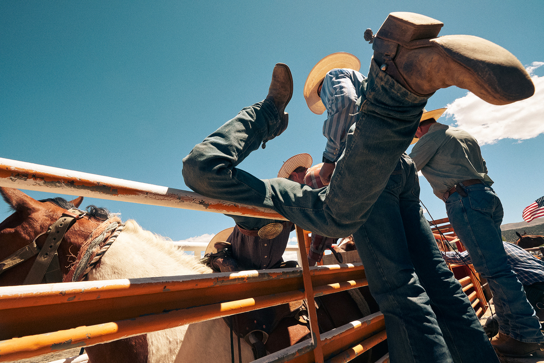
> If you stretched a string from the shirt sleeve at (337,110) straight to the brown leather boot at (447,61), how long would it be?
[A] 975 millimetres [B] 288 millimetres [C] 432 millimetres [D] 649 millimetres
D
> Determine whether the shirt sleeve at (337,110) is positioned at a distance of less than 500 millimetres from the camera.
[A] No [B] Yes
A
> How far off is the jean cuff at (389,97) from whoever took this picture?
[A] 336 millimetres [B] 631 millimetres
B
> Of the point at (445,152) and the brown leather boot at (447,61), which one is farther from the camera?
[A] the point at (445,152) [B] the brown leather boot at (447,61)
A
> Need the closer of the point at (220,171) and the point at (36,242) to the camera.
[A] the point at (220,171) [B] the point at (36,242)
A
